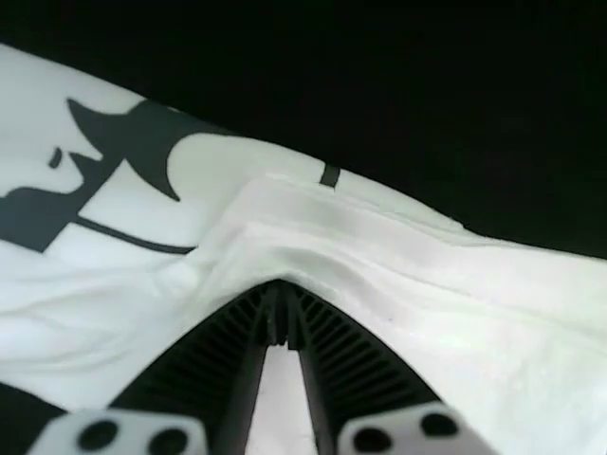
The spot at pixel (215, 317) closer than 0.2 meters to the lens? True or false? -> True
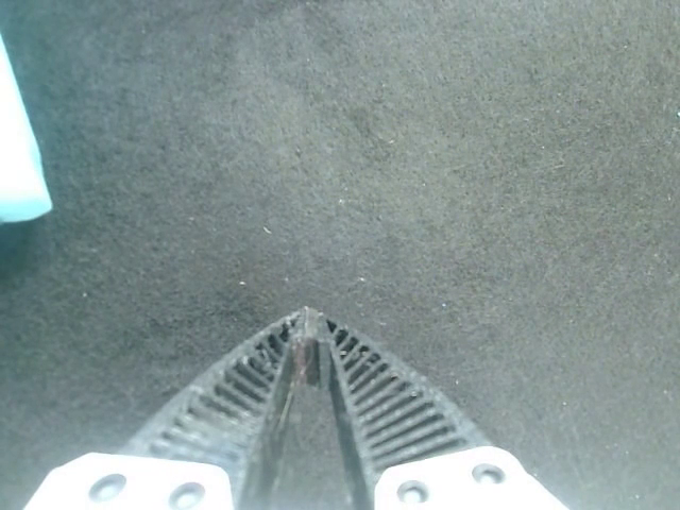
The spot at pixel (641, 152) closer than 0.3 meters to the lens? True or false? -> True
